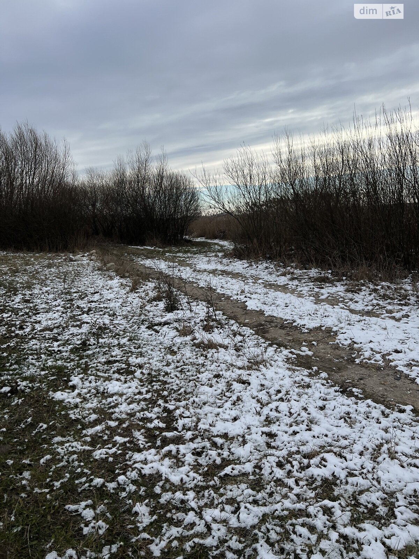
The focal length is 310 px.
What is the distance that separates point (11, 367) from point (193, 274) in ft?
21.2

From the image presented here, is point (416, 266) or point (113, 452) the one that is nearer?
point (113, 452)

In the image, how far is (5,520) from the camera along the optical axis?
1.94 m

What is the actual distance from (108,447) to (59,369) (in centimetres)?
167

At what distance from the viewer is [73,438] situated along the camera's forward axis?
2689 mm

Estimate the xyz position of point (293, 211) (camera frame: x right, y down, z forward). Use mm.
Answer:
(2874, -2312, 10625)

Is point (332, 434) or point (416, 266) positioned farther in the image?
point (416, 266)

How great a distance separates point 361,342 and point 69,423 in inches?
144

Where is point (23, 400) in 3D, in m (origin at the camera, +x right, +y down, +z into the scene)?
(-1.94, 1.26, 3.24)

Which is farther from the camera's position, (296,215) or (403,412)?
(296,215)

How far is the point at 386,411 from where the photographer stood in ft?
9.26

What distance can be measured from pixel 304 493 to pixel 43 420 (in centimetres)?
238

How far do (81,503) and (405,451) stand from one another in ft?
7.72

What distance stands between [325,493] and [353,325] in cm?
319

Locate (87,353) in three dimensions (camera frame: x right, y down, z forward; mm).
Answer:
(-1695, 1033, 4324)

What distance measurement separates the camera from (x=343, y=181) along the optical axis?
8.77 metres

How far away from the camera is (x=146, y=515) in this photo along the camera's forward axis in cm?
200

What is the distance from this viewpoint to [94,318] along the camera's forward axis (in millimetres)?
5637

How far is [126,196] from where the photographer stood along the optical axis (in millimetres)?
22375

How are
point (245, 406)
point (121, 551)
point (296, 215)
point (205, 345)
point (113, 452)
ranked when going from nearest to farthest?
point (121, 551) < point (113, 452) < point (245, 406) < point (205, 345) < point (296, 215)

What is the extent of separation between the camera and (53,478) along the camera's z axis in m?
2.28

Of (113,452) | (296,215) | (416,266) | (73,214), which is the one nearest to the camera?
(113,452)

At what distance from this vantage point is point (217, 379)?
3564 mm
